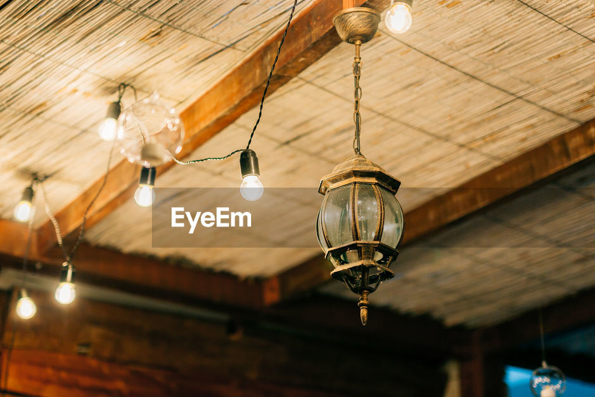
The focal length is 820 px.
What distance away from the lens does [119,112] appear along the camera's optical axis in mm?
4521

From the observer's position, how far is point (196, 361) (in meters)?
7.31

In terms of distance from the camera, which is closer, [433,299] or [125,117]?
[125,117]

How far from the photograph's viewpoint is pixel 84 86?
4.64 meters

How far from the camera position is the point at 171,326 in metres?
7.29

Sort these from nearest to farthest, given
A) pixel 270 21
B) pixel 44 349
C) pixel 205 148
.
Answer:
1. pixel 270 21
2. pixel 205 148
3. pixel 44 349

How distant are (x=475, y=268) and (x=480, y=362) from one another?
1733 mm

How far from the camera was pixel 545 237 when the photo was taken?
22.0 feet

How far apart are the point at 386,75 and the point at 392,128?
572 millimetres

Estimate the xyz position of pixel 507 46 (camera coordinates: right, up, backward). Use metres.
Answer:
(1.16, 0.83, -4.59)

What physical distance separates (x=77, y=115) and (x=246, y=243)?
217cm

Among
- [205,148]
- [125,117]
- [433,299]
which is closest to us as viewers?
[125,117]

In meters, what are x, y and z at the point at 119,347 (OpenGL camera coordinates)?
(-1.51, -1.26, -6.94)

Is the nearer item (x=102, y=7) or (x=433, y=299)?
(x=102, y=7)

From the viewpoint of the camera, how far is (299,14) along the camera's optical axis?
4345 millimetres

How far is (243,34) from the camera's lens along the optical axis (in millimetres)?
4429

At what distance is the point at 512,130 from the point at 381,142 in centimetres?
84

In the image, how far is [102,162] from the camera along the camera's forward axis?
214 inches

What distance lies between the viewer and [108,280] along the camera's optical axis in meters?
6.40

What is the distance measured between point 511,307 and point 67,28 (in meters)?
5.47

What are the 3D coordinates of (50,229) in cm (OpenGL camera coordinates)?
(-179, -23, -593)

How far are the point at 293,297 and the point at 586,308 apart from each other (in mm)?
2852

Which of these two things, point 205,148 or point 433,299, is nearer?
point 205,148
